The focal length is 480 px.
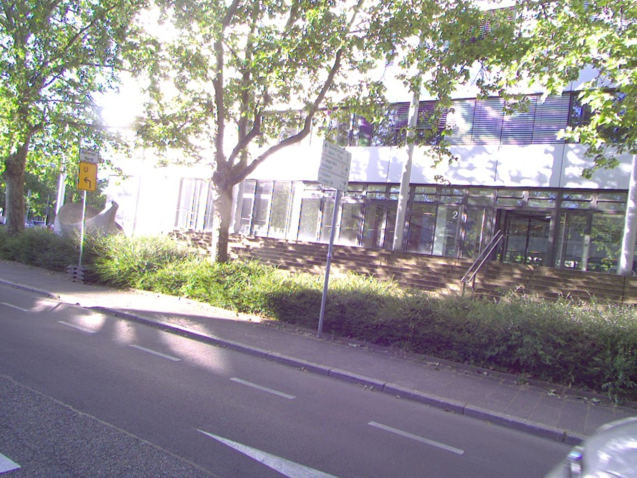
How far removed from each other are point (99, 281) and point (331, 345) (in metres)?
7.57

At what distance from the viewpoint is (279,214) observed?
36.8 metres

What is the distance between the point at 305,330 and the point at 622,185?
14.9m

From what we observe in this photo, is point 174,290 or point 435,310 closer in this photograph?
point 435,310

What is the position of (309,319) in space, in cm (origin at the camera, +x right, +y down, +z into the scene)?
(-17, 154, 959)

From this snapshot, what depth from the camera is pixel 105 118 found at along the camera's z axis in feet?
61.4

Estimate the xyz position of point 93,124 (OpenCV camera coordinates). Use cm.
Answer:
(-805, -393, 1749)

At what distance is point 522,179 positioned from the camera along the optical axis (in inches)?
783

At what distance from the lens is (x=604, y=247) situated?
48.4m

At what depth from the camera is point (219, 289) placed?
10.9m

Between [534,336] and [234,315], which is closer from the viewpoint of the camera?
[534,336]

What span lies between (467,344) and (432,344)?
0.62 meters

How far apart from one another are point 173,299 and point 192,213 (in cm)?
1951

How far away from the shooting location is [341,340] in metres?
9.10

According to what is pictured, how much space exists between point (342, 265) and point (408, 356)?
949 centimetres

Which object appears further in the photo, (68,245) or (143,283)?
(68,245)

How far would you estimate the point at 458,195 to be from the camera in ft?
78.5

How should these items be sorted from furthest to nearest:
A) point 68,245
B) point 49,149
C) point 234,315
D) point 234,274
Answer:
1. point 49,149
2. point 68,245
3. point 234,274
4. point 234,315

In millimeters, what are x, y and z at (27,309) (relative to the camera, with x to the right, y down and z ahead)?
(-5314, 1249, 8796)

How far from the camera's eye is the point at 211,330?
29.0 feet

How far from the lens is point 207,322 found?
964 cm

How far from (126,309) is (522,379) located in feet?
25.0

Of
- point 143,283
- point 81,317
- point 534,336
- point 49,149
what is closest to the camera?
point 534,336
